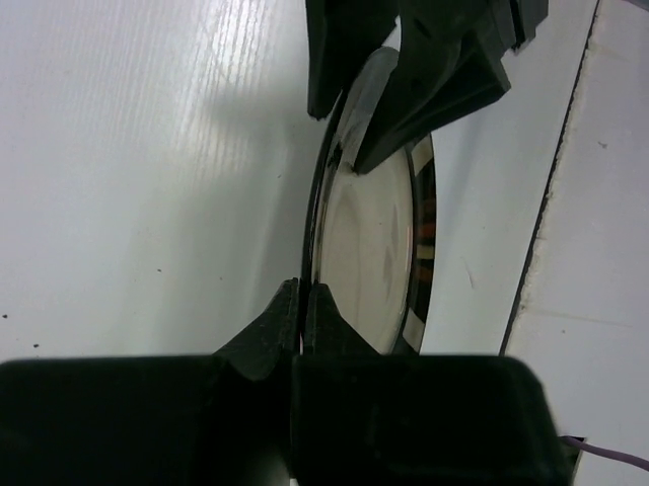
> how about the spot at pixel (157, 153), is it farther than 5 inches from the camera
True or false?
True
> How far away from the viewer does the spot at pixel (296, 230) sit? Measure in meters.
It's about 0.307 meters away.
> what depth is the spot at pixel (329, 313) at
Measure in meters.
That's 0.109 meters.
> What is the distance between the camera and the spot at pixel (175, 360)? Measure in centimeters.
About 3.4 centimeters from the camera.
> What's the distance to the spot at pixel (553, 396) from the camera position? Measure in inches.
The camera is 15.5 inches from the spot at pixel (553, 396).
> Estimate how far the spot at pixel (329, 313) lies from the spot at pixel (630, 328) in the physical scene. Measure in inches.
approx 17.1 inches
